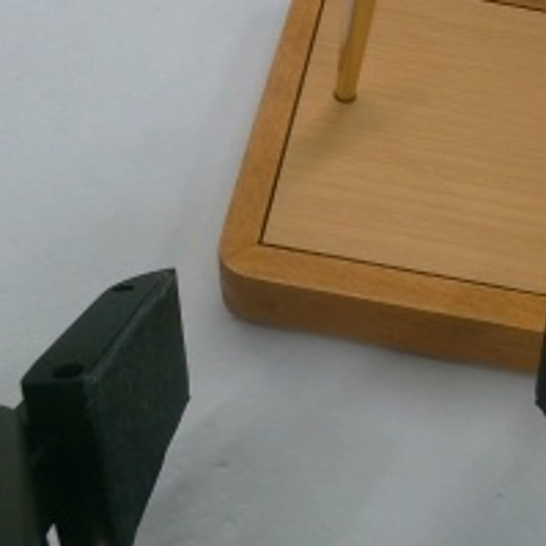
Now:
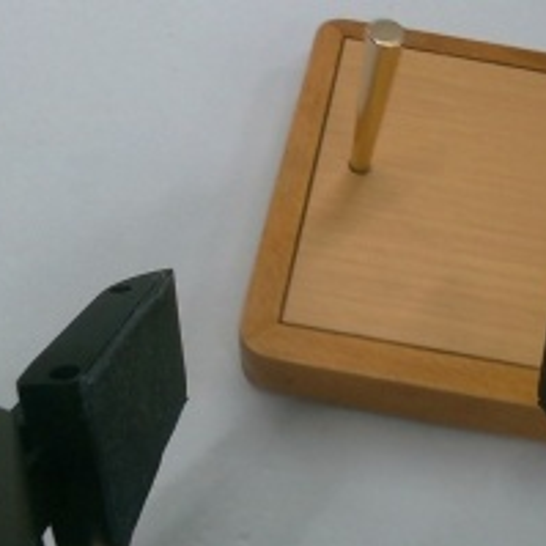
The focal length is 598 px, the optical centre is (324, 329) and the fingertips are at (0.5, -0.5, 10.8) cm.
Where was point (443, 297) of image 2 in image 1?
[430, 222]
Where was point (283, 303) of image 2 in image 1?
[264, 224]
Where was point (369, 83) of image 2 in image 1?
[350, 17]
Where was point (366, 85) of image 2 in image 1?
[348, 19]
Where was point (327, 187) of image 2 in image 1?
[311, 115]
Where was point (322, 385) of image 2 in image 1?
[305, 310]
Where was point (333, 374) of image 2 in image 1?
[316, 295]
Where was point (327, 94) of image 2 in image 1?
[312, 26]
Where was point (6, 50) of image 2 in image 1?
out of view
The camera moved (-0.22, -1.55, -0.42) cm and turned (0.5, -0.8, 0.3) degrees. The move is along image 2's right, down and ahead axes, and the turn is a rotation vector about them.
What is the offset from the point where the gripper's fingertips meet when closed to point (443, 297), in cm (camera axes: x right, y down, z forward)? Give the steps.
Same point in image 1: (430, 222)
Lens distortion: small
Corrected for the turn = (430, 222) rotated by (-0.5, 0.8, -0.3) degrees = (438, 227)
Parallax in y = 227 - 297 = -70 px
Pixels from centre = 227 - 329 = -102 px
Depth = (focal length * move down - pixels from centre * move ahead) / parallax = (598 * (-1.55) - (-102) * (-0.42)) / (-70) = (-926.9 - 42.84) / (-70) = -969.74 / (-70) = 13.9 cm
Right of the camera = (x - centre x) * depth / focal length = (443 - 324) * 13.9 / 598 = 2.8 cm
Down from the camera = (y - centre y) * depth / focal length = (297 - 329) * 13.9 / 598 = -0.7 cm
From the fingertips = (right, down, depth) - fingertips = (2.8, -0.7, 13.9) - (0.5, -0.5, 10.8) = (2.3, -0.2, 3.1) cm
Is that point where the fingertips would close? no
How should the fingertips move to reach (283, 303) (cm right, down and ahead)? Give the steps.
Same point in image 1: (264, 224)
Lens distortion: small
Corrected for the turn = (264, 224) rotated by (-0.5, 0.8, -0.3) degrees = (272, 230)
Parallax in y = 230 - 303 = -73 px
Pixels from centre = 230 - 329 = -99 px
Depth = (focal length * move down - pixels from centre * move ahead) / parallax = (598 * (-1.55) - (-99) * (-0.42)) / (-73) = (-926.9 - 41.58) / (-73) = -968.48 / (-73) = 13.3 cm
Right of the camera = (x - centre x) * depth / focal length = (283 - 324) * 13.3 / 598 = -0.9 cm
Down from the camera = (y - centre y) * depth / focal length = (303 - 329) * 13.3 / 598 = -0.6 cm
From the fingertips = (right, down, depth) - fingertips = (-0.9, -0.6, 13.3) - (0.5, -0.5, 10.8) = (-1.4, -0.1, 2.5) cm
Is that point where the fingertips would close? no
